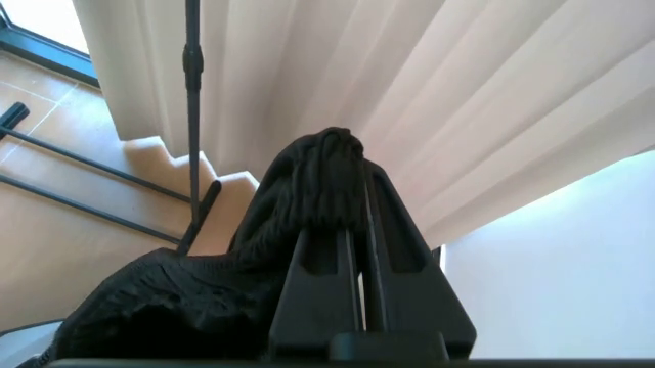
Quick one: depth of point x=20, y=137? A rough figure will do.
around 119 centimetres
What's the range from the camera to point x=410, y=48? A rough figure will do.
around 71 centimetres
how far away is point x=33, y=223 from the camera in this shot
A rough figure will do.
around 110 centimetres
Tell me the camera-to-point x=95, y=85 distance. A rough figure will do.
around 136 centimetres
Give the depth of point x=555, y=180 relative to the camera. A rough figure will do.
around 94 centimetres
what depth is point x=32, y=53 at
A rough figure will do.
around 130 centimetres
